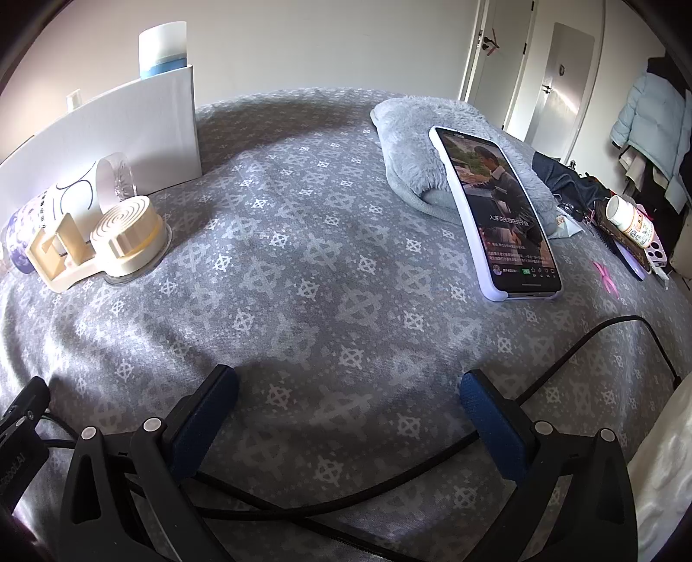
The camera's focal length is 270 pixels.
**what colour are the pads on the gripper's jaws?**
The pads are dark blue.

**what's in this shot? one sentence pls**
Two gripper jaws with dark blue pads face a surface covered in grey patterned fabric, with a phone leaning on a fluffy grey item, a white box and a cream-coloured gadget at left, and doors and a hanging jacket in the background.

**Figure out whether the surface at (x=397, y=87) or the surface at (x=446, y=204) is nearer the camera.**
the surface at (x=446, y=204)

**camera-to-phone near (x=497, y=215) minus camera-to-surface at (x=295, y=459)?**
7 centimetres

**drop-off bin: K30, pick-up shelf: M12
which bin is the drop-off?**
Bin K30

**What depth does the camera see the surface at (x=329, y=193) at?**
18 centimetres

